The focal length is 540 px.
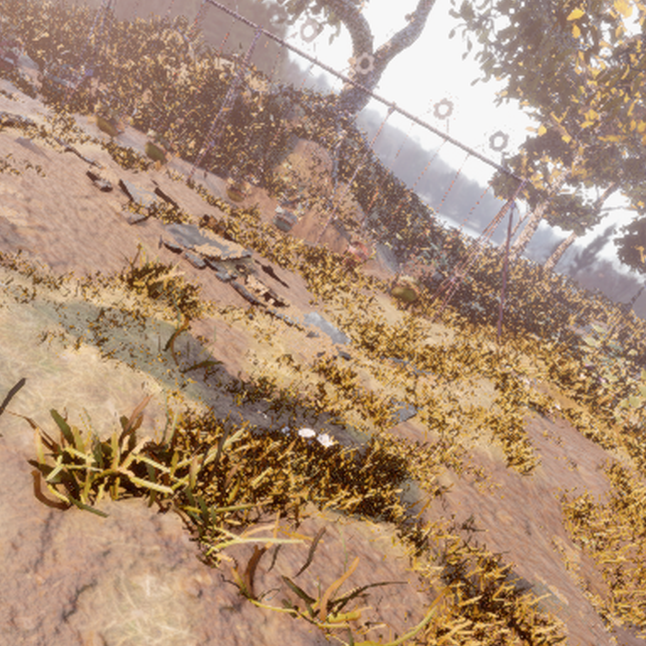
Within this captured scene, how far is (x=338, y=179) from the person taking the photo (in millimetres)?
31629

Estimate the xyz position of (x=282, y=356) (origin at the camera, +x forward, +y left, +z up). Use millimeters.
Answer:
(11234, 887, -740)

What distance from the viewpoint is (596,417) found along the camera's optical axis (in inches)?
852

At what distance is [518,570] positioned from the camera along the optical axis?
8.69 metres

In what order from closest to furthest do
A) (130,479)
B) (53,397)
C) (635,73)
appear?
(130,479) → (53,397) → (635,73)

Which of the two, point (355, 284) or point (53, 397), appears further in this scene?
point (355, 284)

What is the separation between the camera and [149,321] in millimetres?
9438

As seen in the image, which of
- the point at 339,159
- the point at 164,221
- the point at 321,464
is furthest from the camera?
the point at 339,159

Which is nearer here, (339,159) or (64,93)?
(64,93)

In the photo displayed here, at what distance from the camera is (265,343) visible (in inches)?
453

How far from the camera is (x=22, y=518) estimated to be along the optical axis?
14.6 ft

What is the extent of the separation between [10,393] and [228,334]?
5.76 meters

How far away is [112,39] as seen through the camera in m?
36.7

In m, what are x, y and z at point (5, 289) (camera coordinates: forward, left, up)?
(7.45, 4.65, 0.51)

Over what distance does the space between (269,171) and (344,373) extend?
21.3 metres

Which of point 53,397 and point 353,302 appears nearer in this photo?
point 53,397

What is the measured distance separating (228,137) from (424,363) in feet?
63.0

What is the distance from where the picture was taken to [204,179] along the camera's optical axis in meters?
25.6

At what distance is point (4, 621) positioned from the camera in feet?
11.7

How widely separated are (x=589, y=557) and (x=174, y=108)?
26.8m

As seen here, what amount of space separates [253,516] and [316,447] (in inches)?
100

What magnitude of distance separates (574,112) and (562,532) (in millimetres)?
47054

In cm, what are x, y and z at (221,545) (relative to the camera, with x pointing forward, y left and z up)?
(506, 101, -223)
